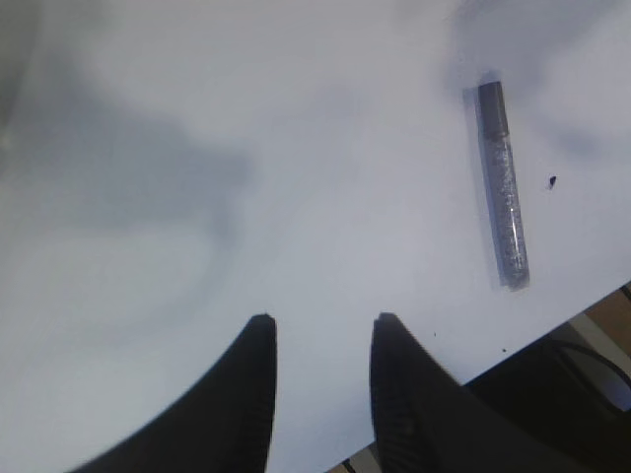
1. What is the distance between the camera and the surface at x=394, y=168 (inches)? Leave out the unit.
11.6
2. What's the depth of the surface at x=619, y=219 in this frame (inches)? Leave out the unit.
12.3
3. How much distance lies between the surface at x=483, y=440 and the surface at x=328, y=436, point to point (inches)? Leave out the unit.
10.7
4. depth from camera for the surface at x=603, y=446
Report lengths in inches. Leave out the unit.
18.4
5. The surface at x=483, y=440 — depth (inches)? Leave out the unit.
2.7
